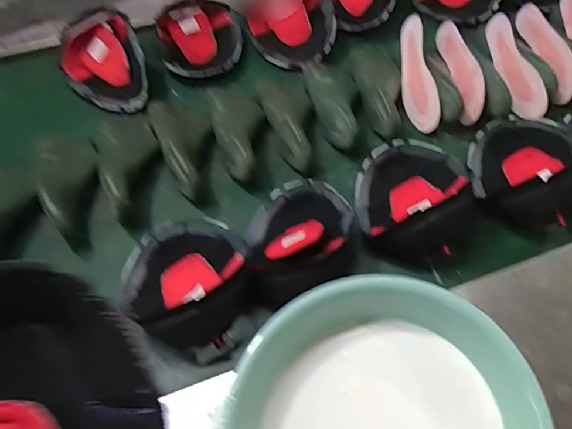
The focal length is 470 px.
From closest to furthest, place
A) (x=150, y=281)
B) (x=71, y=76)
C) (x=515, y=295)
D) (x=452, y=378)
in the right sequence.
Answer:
1. (x=452, y=378)
2. (x=515, y=295)
3. (x=150, y=281)
4. (x=71, y=76)

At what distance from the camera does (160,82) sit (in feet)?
2.98

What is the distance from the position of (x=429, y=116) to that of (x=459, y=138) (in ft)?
0.21

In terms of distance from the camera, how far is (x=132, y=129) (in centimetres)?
85.5

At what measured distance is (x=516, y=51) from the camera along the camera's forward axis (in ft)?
2.63

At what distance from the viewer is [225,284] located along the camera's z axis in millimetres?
590

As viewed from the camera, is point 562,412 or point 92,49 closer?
point 562,412

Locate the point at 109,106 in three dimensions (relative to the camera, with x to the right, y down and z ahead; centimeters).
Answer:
(-31.7, -19.8, 90.5)

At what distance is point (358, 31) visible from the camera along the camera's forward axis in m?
0.93

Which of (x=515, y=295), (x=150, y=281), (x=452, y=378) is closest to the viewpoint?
(x=452, y=378)

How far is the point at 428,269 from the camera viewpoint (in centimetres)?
65.5

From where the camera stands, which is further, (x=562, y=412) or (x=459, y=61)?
(x=459, y=61)

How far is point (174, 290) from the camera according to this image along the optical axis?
640 mm

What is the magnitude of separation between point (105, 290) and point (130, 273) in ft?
0.13

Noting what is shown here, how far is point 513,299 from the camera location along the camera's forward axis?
596mm

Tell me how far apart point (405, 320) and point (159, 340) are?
11.38 inches

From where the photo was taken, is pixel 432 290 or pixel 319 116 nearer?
pixel 432 290

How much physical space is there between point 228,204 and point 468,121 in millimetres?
433

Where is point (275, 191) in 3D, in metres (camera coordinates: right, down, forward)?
(-0.013, -0.035, 0.741)

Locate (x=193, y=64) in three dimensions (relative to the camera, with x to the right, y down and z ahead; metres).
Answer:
(-0.173, -0.290, 0.936)

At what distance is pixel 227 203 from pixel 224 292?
0.20m

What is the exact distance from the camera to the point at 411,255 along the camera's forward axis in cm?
65.5

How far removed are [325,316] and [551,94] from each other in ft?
2.02
